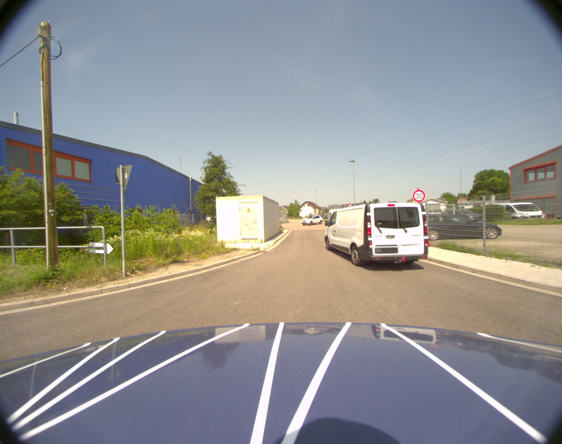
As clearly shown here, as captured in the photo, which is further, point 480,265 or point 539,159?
point 539,159

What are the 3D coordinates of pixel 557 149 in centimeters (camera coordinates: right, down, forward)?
(2661, -725, 1908)

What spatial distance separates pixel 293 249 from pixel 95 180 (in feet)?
51.1

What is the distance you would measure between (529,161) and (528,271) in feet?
89.1

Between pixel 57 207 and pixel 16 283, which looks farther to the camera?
pixel 57 207

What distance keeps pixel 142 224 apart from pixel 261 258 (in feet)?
30.0

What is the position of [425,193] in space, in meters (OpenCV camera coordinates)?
(6.67, -1.42, 9.19)

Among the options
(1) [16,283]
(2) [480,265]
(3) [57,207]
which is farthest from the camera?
(3) [57,207]

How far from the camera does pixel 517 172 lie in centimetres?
2286

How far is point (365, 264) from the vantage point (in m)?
5.60

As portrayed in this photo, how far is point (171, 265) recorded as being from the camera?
7.22 m

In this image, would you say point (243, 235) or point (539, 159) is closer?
point (243, 235)

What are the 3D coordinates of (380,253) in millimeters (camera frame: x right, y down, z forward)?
(2515, 745, 5061)

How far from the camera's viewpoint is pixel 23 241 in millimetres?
10921

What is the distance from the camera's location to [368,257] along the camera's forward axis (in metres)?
5.43

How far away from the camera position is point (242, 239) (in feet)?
39.7

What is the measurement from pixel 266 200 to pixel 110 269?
889cm

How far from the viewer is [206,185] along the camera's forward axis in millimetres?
24625

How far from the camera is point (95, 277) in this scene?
5.32 metres

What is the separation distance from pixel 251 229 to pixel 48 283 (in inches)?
326

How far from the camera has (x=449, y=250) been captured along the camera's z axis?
8.09 m

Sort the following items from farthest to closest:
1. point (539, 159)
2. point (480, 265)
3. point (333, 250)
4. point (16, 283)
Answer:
point (539, 159) → point (333, 250) → point (480, 265) → point (16, 283)

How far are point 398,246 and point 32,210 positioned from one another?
16.9m
